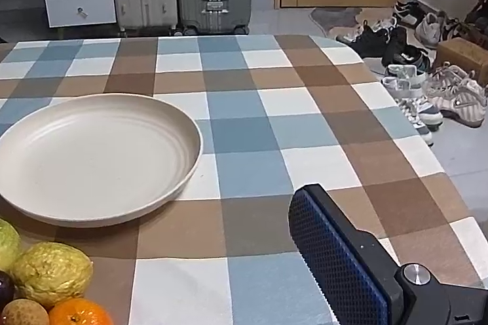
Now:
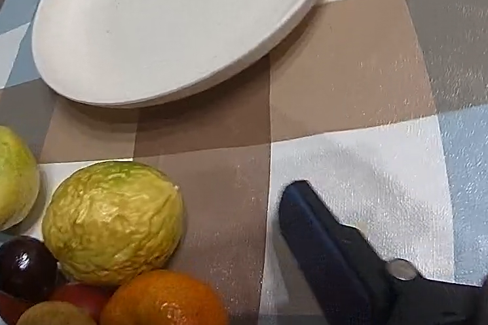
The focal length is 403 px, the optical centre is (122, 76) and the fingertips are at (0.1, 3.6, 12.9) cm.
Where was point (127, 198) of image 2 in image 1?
[71, 258]
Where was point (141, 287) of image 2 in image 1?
[73, 302]
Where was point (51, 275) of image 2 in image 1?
[11, 294]
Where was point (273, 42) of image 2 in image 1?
[143, 213]
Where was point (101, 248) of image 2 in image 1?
[57, 278]
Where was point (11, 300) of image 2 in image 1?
out of view
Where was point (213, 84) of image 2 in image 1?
[105, 225]
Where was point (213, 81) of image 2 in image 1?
[105, 223]
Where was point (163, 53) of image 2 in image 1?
[76, 202]
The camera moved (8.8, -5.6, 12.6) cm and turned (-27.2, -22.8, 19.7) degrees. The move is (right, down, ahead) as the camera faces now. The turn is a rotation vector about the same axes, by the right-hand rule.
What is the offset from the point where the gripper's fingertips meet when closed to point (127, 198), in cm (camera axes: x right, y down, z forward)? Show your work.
In image 1: (71, 258)
Lens distortion: too large to triangulate
Depth ~ 13.1 cm
Right of the camera = (x - centre x) * depth / focal length = (127 - 122) * 13.1 / 403 = 0.2 cm
Down from the camera = (y - centre y) * depth / focal length = (198 - 76) * 13.1 / 403 = 4.0 cm
Offset = (right, down, depth) - fingertips = (0.2, 4.0, 13.1) - (0.1, 3.6, 12.9) = (0.1, 0.4, 0.2) cm
Between the fingers? yes
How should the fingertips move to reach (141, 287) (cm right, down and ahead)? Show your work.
In image 1: (73, 302)
Lens distortion: too large to triangulate
Depth ~ 11.7 cm
Right of the camera ~ 0.6 cm
Down from the camera ~ 6.8 cm
Offset = (right, down, depth) - fingertips = (0.6, 6.8, 11.7) - (0.1, 3.6, 12.9) = (0.5, 3.2, -1.2) cm
Between the fingers? no
